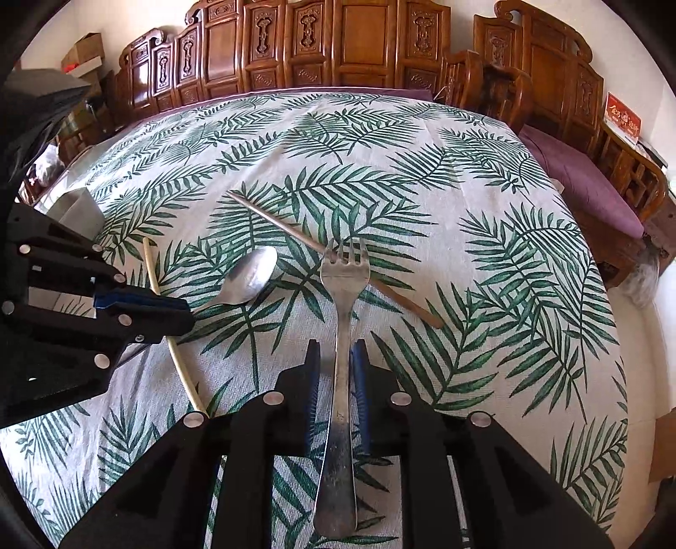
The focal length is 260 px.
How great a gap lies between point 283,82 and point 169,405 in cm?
127.4

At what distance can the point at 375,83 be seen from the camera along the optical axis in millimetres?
838

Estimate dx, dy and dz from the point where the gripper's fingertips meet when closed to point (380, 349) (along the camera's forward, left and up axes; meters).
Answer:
(0.002, -0.022, 0.003)

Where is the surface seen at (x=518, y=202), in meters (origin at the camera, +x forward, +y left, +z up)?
(0.206, -0.183, 0.083)

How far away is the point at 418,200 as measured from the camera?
0.201 meters

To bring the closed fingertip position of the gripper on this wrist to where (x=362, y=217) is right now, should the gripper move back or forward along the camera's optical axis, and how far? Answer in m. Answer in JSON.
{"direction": "forward", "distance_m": 0.058}

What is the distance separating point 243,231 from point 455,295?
6.11 inches

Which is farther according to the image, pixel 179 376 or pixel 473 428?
pixel 179 376

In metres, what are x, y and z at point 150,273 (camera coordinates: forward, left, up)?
(0.160, 0.140, 0.009)

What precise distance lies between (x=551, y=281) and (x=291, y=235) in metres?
0.205

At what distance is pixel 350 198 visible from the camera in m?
0.204

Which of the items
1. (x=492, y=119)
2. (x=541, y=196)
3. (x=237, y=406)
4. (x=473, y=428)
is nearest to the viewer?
(x=473, y=428)

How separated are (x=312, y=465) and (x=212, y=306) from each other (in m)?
0.108

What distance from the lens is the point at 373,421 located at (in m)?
0.073

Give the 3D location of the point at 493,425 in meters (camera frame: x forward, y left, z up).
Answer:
(0.061, -0.048, -0.043)

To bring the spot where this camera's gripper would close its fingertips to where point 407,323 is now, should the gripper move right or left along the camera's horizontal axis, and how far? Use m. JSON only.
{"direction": "right", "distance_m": 0.038}

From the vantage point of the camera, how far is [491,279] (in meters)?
0.154

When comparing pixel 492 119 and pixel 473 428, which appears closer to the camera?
pixel 473 428

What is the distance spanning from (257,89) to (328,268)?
1.274 metres

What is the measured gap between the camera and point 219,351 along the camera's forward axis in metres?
0.132

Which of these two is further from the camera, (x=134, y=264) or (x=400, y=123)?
(x=400, y=123)

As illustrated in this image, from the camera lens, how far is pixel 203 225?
19.3 centimetres

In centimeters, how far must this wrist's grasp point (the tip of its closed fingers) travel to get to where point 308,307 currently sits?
3.4

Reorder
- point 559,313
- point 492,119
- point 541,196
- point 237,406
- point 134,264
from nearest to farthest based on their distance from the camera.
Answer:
1. point 237,406
2. point 559,313
3. point 134,264
4. point 541,196
5. point 492,119

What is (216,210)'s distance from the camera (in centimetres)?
20.2

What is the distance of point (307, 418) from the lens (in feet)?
0.244

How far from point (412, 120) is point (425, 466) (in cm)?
40.5
